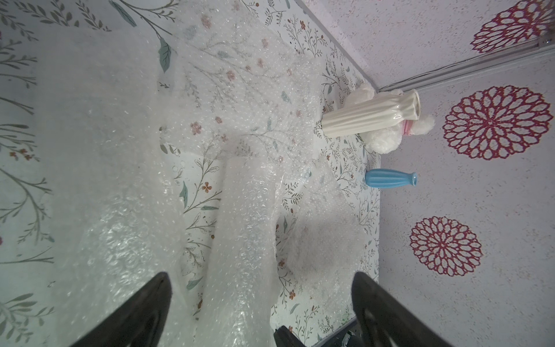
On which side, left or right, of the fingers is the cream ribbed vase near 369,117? Right
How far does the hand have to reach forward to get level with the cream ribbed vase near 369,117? 13.3 inches
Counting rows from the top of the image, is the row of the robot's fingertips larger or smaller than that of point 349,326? Smaller
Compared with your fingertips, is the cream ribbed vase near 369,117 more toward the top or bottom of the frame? Top
